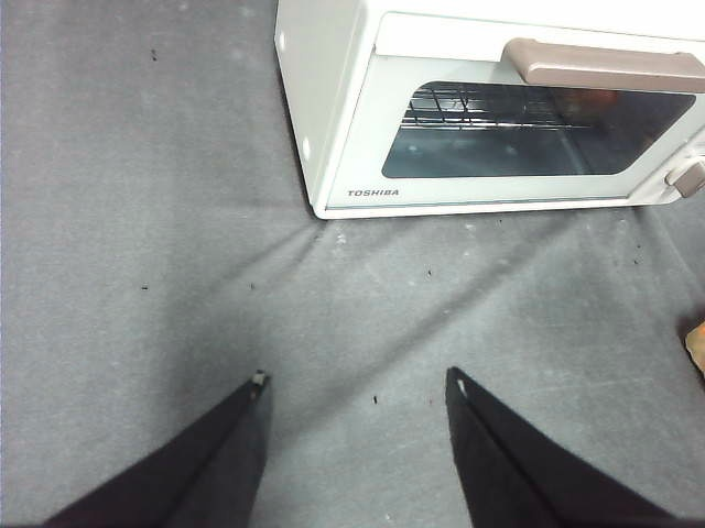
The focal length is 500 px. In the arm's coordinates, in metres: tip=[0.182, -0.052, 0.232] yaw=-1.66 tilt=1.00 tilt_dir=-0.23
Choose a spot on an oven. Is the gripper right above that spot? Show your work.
Oven: pixel (364, 144)
Going straight down, the gripper lands at: (285, 526)
Error right in the picture ≈ 0.024 m
Error up in the picture ≈ 0.204 m
Picture right, in the arm's axes = (cos(yaw), sin(yaw)) = (cos(-1.66), sin(-1.66)) = (-0.089, -0.996)
Picture up, in the arm's axes = (-sin(yaw), cos(yaw)) = (0.996, -0.089)
Move = error right * picture right + error up * picture up = 0.024 * (-0.089, -0.996) + 0.204 * (0.996, -0.089) = (0.201, -0.042) m
Target = tip + move = (0.182, -0.052) + (0.201, -0.042) = (0.383, -0.094) m
Length of the move = sqrt(0.201^2 + (-0.042)^2) = 0.205 m
Lined up (within 0.02 m)? 0.205 >= 0.02, so no
